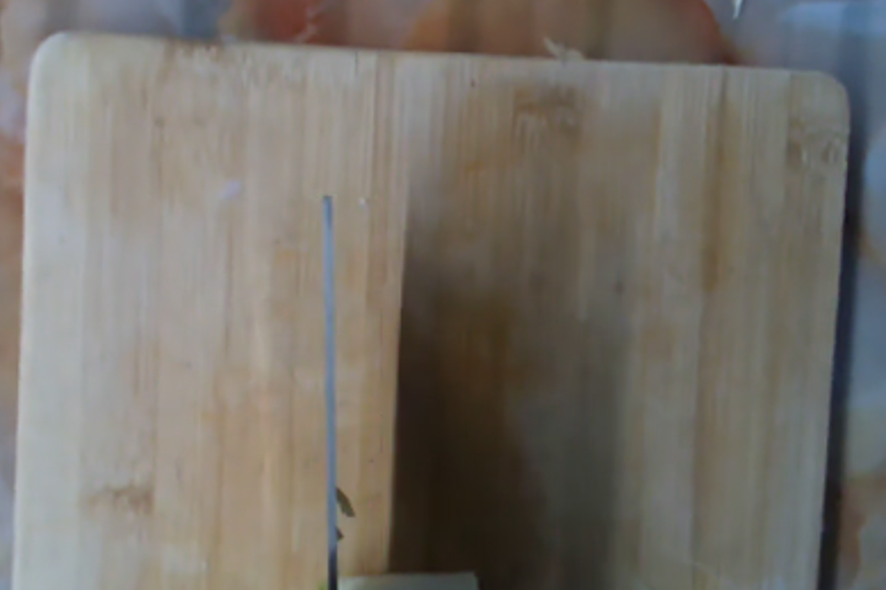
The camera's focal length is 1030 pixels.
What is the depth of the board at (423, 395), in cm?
29.9
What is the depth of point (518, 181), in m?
0.30
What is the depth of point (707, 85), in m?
0.30
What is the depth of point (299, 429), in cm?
29.6
